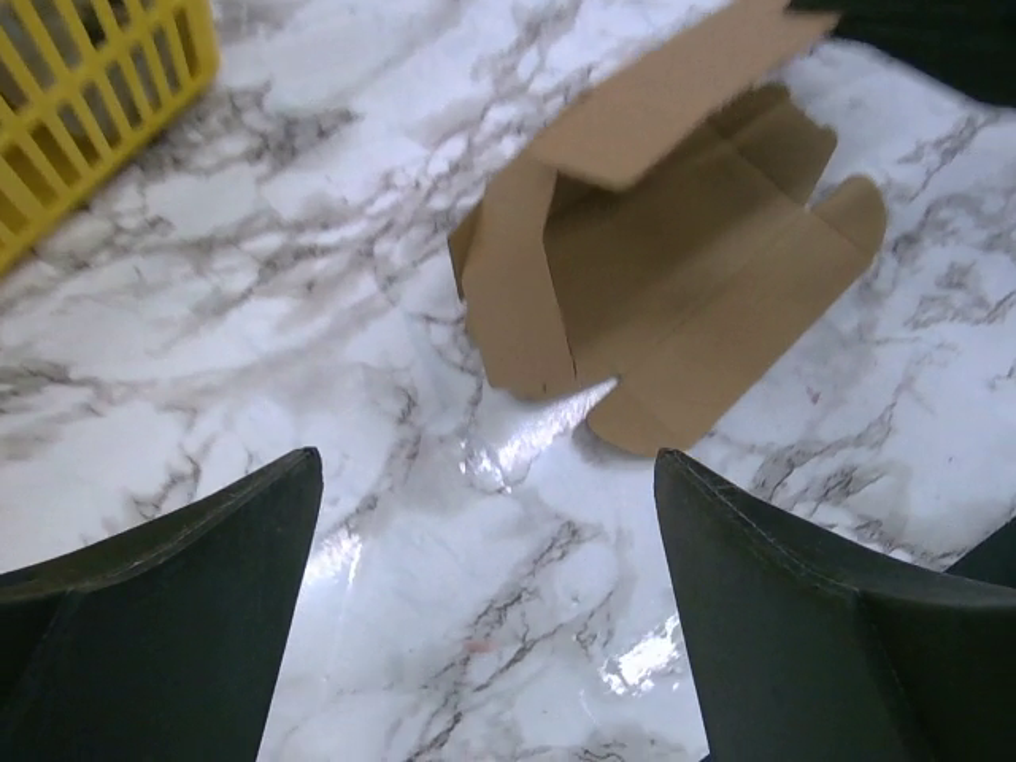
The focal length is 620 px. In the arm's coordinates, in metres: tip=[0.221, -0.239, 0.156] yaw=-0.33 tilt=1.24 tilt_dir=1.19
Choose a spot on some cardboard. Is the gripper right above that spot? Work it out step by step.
Cardboard: at (646, 250)
Where the gripper would land: (452, 541)
Gap right in the picture ≈ 0.104 m
Gap up in the picture ≈ 0.162 m
Picture right, in the arm's axes = (cos(yaw), sin(yaw)) = (cos(-0.33), sin(-0.33)) = (0.946, -0.324)
Picture up, in the arm's axes = (-sin(yaw), cos(yaw)) = (0.324, 0.946)
Move = gap right × picture right + gap up × picture up = 0.104 × (0.946, -0.324) + 0.162 × (0.324, 0.946) = (0.151, 0.120) m
New position = tip + move = (0.221, -0.239) + (0.151, 0.120) = (0.372, -0.119) m
Length of the move = √(0.151² + 0.120²) = 0.193 m
Lined up (within 0.02 m)? 0.193 ≥ 0.02, so no
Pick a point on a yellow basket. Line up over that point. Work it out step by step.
Yellow basket: at (97, 72)
Where the gripper would land: (452, 541)
Gap right in the picture ≈ -0.167 m
Gap up in the picture ≈ 0.191 m
Picture right, in the arm's axes = (cos(yaw), sin(yaw)) = (cos(-0.33), sin(-0.33)) = (0.946, -0.324)
Picture up, in the arm's axes = (-sin(yaw), cos(yaw)) = (0.324, 0.946)
Move = gap right × picture right + gap up × picture up = -0.167 × (0.946, -0.324) + 0.191 × (0.324, 0.946) = (-0.096, 0.235) m
New position = tip + move = (0.221, -0.239) + (-0.096, 0.235) = (0.125, -0.004) m
Length of the move = √((-0.096)² + 0.235²) = 0.254 m
Lined up already (within 0.02 m)? 0.254 ≥ 0.02, so no
